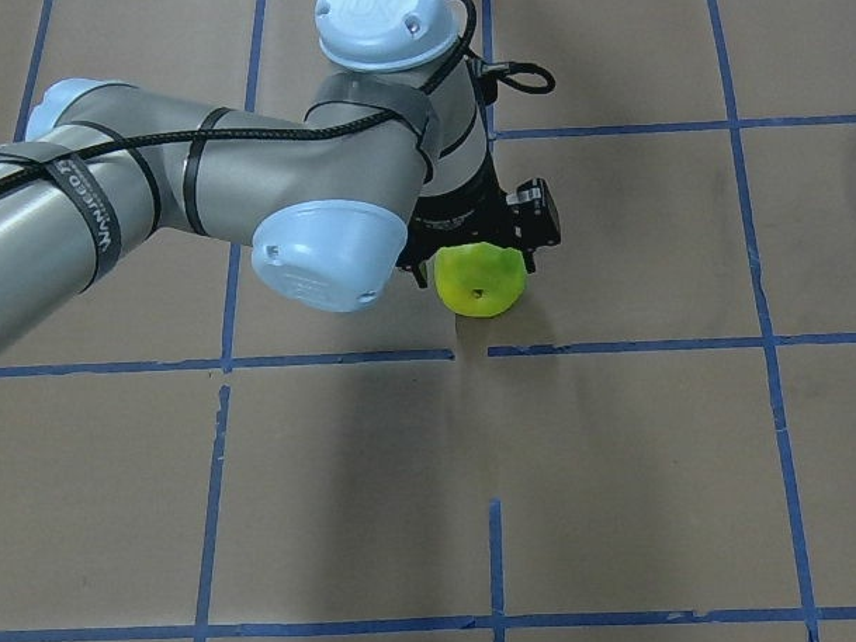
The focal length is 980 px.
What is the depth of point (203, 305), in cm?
92.2
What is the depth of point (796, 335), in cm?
87.2
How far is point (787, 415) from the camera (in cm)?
84.4
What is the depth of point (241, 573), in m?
0.811
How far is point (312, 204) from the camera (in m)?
0.513
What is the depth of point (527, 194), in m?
0.733
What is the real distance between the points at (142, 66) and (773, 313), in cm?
69.8
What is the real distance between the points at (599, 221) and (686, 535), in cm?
31.1
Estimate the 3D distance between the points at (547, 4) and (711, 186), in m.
0.280
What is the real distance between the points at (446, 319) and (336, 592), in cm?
26.3
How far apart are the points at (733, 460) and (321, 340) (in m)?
0.380
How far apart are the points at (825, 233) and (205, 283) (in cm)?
58.4
